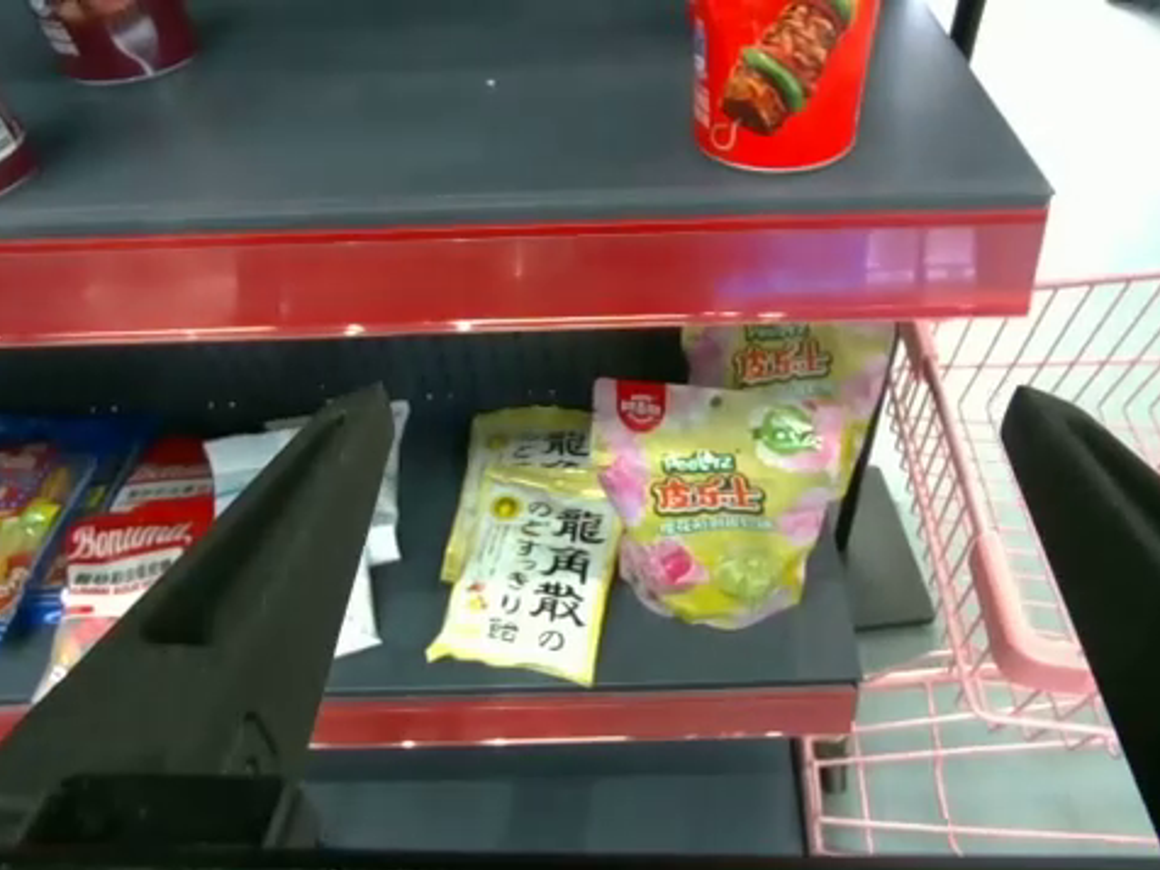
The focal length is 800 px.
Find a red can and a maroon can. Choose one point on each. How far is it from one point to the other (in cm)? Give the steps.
Red can: at (778, 47), depth ≈ 27.5 cm
Maroon can: at (125, 40), depth ≈ 38.0 cm
Difference in the image plane ≈ 29.7 cm
Depth difference = 38.0 − 27.5 = 10.5 cm
Distance = √(difference in the image plane² + depth difference²) = √(29.7² + 10.5²) = 31.5 cm
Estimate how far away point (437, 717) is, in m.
0.61
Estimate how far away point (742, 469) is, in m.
0.55
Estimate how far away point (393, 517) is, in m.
0.70
